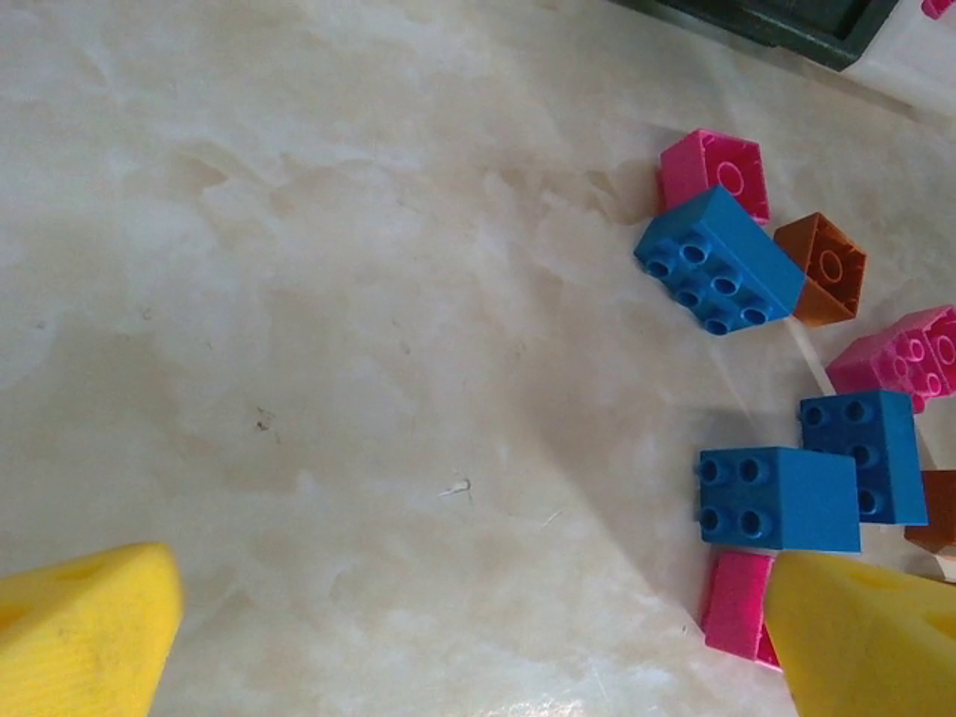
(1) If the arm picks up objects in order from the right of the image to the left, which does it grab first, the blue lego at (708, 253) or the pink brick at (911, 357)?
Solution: the pink brick
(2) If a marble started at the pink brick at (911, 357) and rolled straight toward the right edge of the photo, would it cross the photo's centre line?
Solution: no
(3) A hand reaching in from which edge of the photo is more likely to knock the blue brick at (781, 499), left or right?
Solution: right
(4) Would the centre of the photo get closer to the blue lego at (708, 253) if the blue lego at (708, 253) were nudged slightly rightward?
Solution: no
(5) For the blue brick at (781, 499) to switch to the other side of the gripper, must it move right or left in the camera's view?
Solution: left
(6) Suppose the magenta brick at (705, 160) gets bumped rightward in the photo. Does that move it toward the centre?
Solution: no
